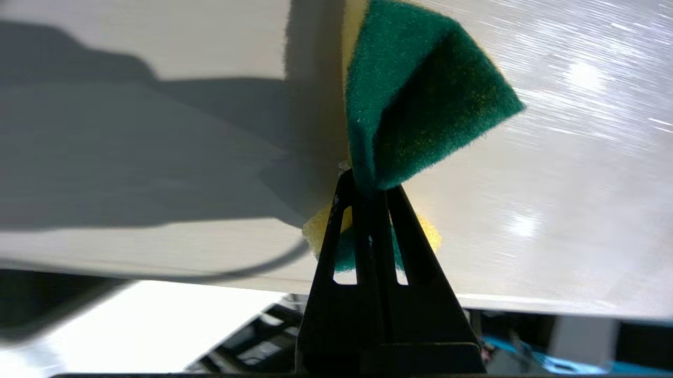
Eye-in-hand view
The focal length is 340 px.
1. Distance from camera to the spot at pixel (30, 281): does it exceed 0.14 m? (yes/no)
Yes
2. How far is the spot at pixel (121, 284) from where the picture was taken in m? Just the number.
0.214
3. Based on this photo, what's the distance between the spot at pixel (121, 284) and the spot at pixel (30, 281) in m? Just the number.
0.055
